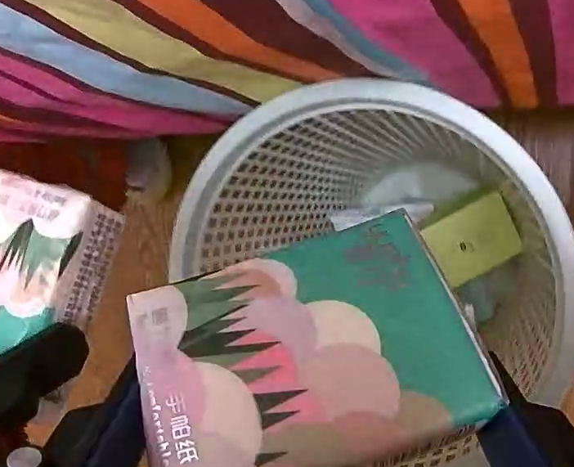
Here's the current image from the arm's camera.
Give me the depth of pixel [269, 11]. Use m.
0.161 meters
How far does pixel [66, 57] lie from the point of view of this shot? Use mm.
195 millimeters
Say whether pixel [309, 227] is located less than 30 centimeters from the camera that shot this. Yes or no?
no
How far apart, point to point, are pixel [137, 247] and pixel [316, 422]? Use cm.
59.2 centimeters
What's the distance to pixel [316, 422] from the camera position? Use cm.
8.9 centimeters
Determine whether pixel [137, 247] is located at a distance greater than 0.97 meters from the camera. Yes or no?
no
